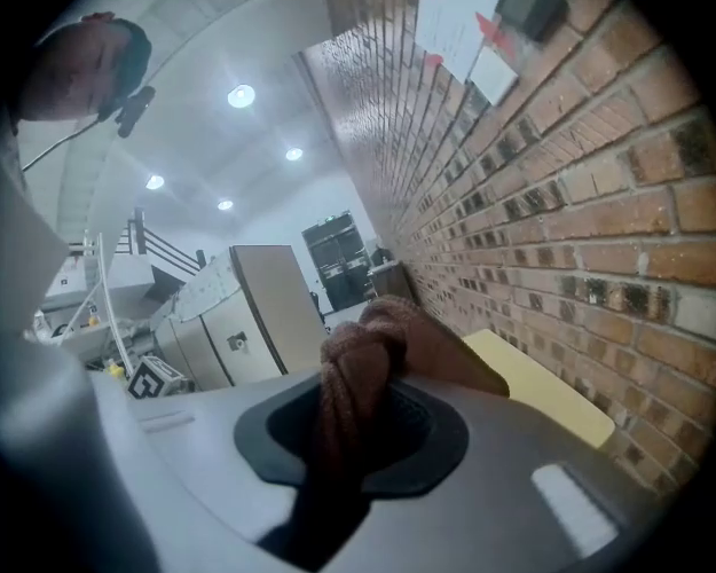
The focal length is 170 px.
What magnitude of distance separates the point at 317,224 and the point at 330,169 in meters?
1.943

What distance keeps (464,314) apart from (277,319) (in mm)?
1615

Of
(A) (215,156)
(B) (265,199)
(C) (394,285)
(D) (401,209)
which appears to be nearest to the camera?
(D) (401,209)

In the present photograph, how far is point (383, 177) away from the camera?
135.1 cm

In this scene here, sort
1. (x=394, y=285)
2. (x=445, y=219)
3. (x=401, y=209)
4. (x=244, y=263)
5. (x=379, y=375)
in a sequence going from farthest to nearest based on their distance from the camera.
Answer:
(x=394, y=285) > (x=244, y=263) > (x=401, y=209) > (x=445, y=219) > (x=379, y=375)

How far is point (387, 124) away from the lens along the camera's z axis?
698 mm

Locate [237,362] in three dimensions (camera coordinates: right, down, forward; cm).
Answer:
(-132.0, 84.9, 159.5)

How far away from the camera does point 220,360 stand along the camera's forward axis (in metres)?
1.661

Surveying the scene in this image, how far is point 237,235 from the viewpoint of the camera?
5.308m

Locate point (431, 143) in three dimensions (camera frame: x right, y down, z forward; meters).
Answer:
(0.261, -0.502, 0.478)

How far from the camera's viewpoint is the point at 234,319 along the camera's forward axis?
1.492 m

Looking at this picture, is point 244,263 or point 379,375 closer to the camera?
point 379,375

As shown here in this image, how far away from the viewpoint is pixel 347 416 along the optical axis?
2.82 inches

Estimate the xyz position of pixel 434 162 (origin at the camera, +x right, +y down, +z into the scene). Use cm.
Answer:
(28.6, -45.8, 52.6)

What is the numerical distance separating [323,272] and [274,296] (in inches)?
163.33

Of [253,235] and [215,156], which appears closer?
[215,156]

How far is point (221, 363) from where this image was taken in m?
1.666

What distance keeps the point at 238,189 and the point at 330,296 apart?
4887 millimetres

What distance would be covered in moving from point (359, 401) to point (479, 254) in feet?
2.116

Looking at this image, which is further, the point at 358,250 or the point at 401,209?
the point at 358,250

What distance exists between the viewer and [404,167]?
2.687 feet

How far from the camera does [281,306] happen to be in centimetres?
175.3

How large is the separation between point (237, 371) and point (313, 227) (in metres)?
4.909
